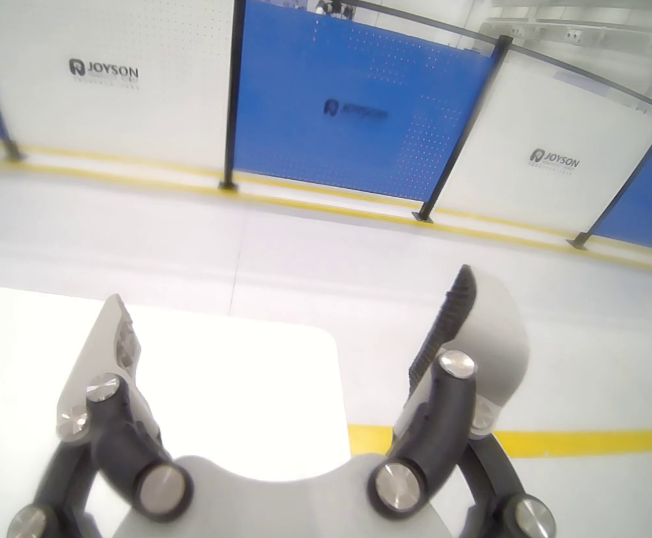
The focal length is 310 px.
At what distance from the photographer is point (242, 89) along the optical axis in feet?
5.798

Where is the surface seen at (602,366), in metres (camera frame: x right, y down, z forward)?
(1.379, 0.485, 1.585)

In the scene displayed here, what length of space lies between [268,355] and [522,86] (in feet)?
7.626

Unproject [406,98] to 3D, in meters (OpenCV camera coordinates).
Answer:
(0.482, -1.023, 1.907)

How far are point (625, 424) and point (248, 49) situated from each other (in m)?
2.560

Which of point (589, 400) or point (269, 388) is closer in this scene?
point (269, 388)

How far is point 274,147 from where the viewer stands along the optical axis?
6.550ft

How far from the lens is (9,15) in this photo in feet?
4.421

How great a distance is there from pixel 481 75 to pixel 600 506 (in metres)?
2.131

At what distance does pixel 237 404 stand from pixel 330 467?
0.132 m

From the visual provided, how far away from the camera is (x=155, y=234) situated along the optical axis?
153.1cm

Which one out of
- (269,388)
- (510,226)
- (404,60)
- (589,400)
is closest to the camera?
(269,388)

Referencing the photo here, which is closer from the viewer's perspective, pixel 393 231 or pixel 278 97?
pixel 278 97

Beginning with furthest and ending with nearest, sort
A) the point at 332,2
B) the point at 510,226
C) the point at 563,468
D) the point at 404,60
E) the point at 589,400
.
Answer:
1. the point at 510,226
2. the point at 404,60
3. the point at 332,2
4. the point at 589,400
5. the point at 563,468

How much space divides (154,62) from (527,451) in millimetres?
2529

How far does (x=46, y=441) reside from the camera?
0.931 feet

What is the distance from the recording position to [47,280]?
1.167 meters

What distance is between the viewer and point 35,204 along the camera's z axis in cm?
148.2

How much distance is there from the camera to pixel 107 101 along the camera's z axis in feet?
5.577

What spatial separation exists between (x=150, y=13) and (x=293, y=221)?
1.317m

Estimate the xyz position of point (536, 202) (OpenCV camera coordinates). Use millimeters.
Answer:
(1609, -509, 2495)

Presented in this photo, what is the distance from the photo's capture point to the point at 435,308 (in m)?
1.612

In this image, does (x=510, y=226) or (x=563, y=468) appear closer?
(x=563, y=468)
